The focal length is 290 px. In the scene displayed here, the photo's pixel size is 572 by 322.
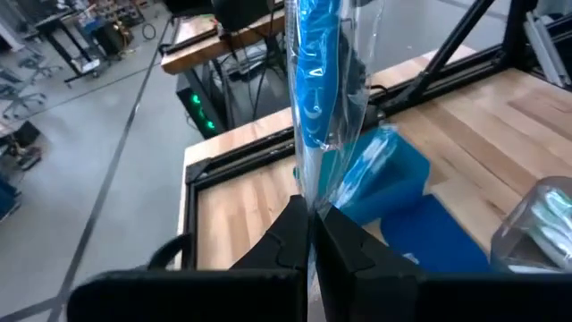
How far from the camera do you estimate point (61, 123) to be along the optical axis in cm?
376.5

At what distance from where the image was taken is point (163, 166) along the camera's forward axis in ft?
7.62

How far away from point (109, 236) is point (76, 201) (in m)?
0.71

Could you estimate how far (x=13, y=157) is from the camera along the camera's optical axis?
327.1cm

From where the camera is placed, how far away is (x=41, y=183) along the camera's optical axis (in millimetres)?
2748

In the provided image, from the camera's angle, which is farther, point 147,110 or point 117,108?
point 117,108

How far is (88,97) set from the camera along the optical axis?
4271mm

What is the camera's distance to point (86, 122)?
141.13 inches

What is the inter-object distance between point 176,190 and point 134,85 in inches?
109.09

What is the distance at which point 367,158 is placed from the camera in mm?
455

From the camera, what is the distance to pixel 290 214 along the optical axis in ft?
0.29

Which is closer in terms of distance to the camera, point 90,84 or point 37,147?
point 37,147

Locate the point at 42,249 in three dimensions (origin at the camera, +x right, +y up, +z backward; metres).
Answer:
(-1.730, -0.608, -2.015)

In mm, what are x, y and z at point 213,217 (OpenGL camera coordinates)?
(-144, -104, -556)

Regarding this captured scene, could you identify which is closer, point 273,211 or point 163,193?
point 273,211

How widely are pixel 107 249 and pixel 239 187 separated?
169.0 centimetres

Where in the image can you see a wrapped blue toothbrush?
(318, 80)

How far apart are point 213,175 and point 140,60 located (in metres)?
5.28
